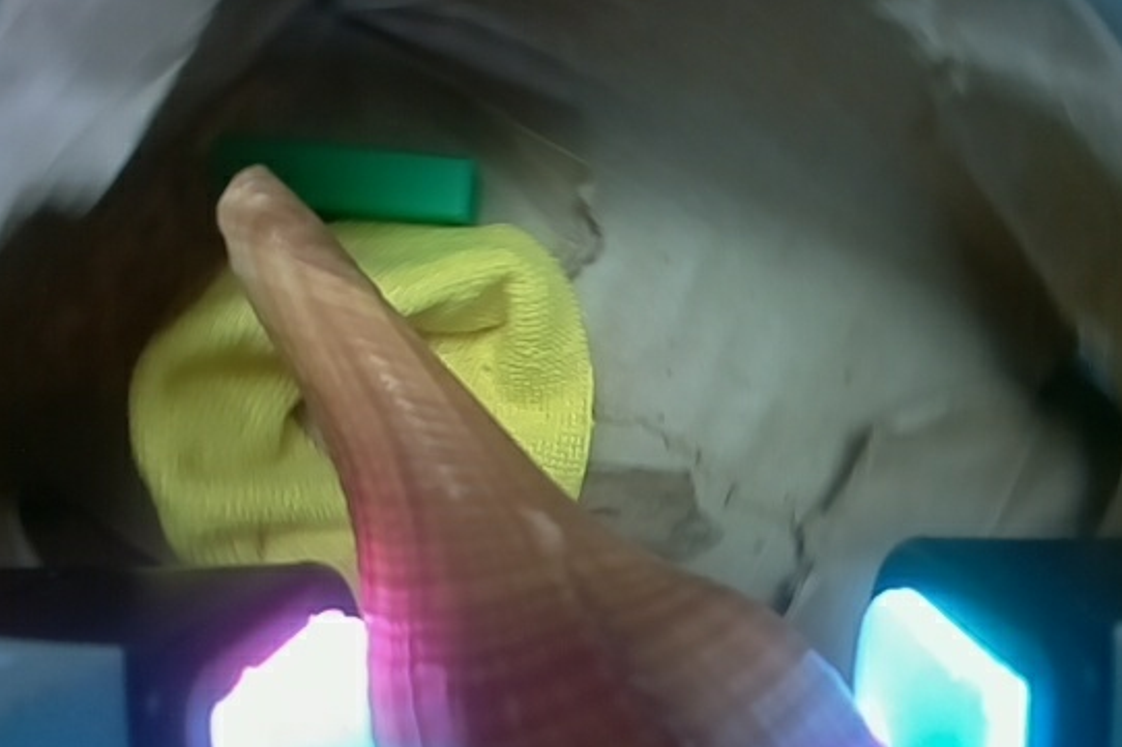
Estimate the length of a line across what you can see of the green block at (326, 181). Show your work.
True size ≈ 6.5 cm
Edge pixels: (214, 170), (480, 197)
Size in pixels = √((480 - 214)² + (197 - 170)²) = 267 px
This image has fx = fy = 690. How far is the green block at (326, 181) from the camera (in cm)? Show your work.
Distance from the camera = focal length × true size / size in pixels = 690 × 6.5 / 267 = 16.8 cm
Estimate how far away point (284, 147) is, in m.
0.162
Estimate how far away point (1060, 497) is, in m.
0.199
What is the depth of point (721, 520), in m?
0.200
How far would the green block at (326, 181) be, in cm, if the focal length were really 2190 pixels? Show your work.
Distance from the camera = focal length × true size / size in pixels = 2190 × 6.5 / 267 = 53.3 cm
